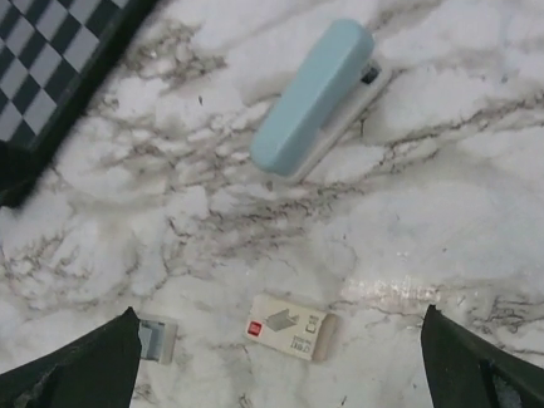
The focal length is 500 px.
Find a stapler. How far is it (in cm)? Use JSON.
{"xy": [339, 78], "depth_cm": 29.3}
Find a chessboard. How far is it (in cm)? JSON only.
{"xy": [35, 33], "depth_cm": 50.5}
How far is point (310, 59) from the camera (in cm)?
29.9
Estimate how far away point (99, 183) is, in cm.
44.3
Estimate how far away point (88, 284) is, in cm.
42.4
